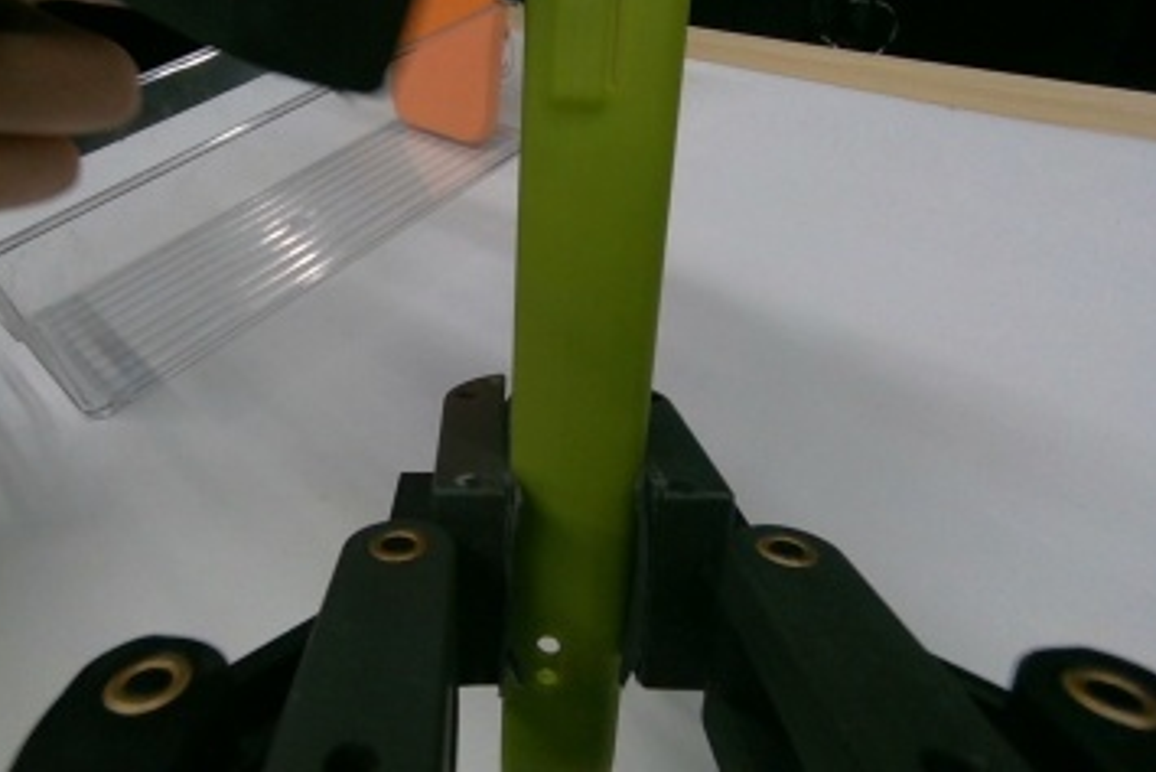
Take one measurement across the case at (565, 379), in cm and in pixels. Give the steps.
Physical size: about 1.4 cm
Opposite edges: (515, 378), (648, 382)
Size in pixels = sqrt((648 - 515)^2 + (382 - 378)^2) = 133 px
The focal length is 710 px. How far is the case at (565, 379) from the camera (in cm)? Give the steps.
Distance from the camera = focal length * physical size / size in pixels = 710 * 1.4 / 133 = 7.5 cm
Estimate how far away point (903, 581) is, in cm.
17.1
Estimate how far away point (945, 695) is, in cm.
5.0
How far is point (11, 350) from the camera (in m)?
0.307
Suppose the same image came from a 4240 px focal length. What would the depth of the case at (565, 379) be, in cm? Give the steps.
Distance from the camera = focal length * physical size / size in pixels = 4240 * 1.4 / 133 = 44.6 cm
